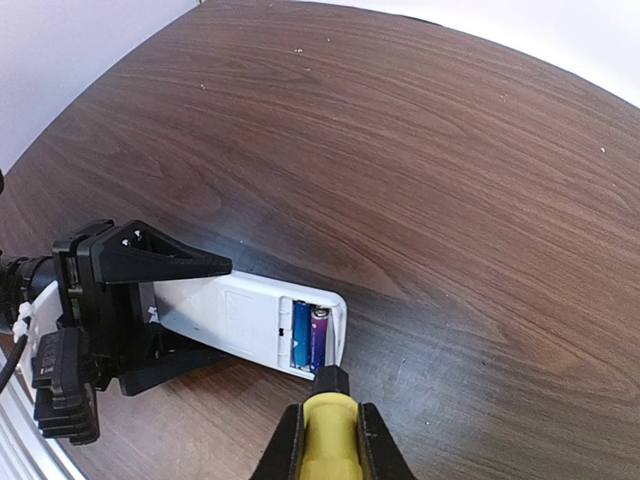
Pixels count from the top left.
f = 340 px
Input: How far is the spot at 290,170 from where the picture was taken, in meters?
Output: 0.309 meters.
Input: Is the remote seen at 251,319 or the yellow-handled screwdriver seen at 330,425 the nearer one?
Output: The yellow-handled screwdriver.
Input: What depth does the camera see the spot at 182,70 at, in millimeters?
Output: 433 millimeters.
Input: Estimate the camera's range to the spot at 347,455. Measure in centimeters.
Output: 6.4 centimeters.
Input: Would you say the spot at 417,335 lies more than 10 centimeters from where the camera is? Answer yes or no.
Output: Yes.
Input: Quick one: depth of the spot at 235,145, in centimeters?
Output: 33.4 centimeters.
